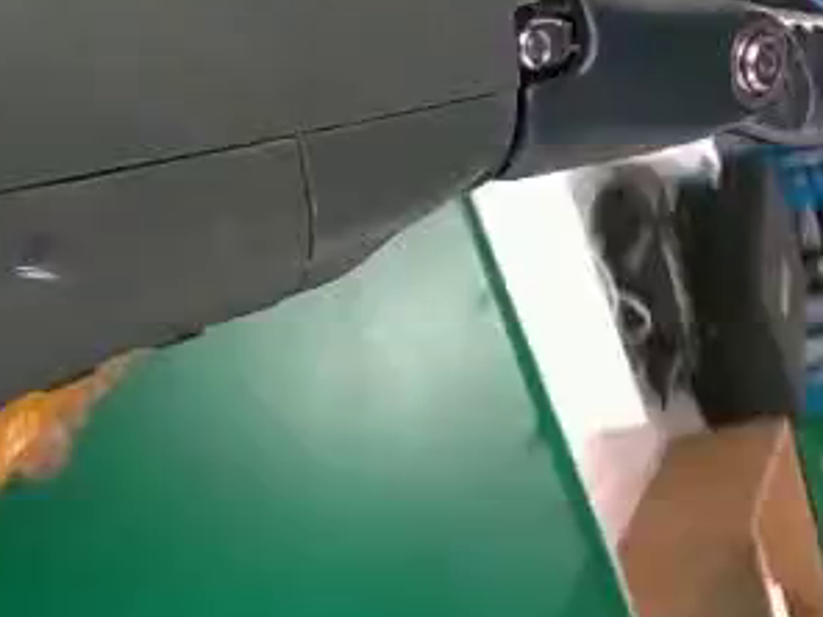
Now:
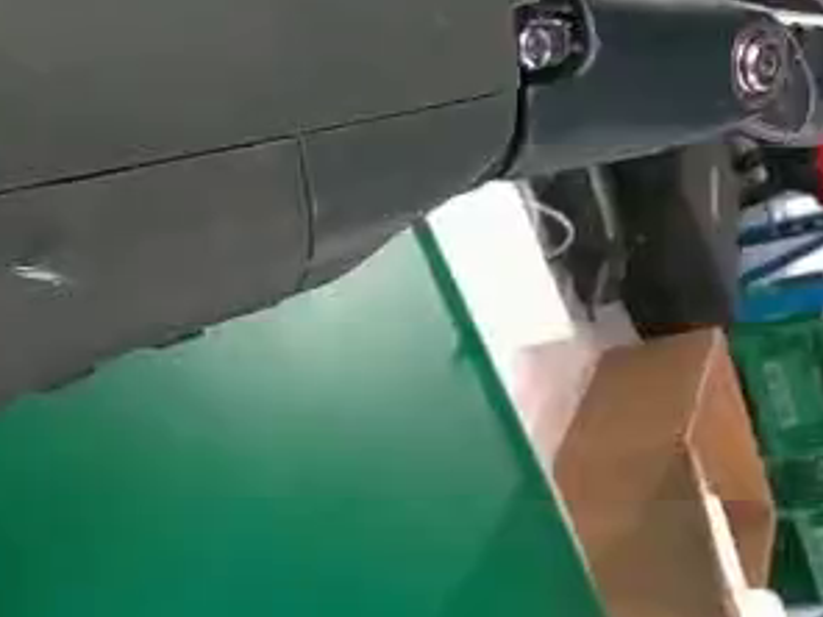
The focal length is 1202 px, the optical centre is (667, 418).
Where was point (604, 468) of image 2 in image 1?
[668, 553]
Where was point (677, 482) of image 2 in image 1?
[739, 570]
